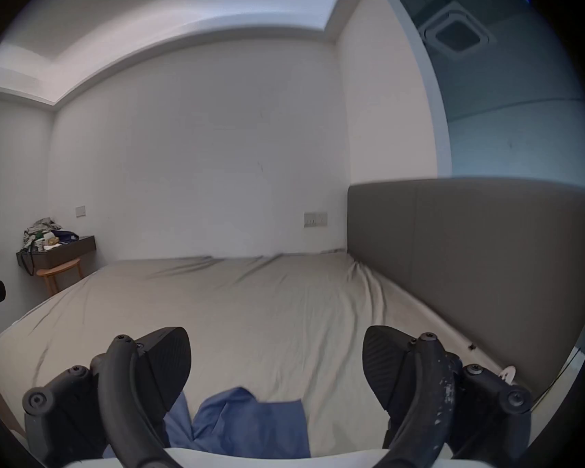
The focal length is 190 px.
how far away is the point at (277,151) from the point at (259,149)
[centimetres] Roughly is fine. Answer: 13
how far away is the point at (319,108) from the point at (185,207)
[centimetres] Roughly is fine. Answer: 126
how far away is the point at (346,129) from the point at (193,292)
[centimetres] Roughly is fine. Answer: 151
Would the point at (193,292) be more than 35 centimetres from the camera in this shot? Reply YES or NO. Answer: YES
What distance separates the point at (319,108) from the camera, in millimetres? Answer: 1287
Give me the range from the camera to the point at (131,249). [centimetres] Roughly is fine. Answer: 126
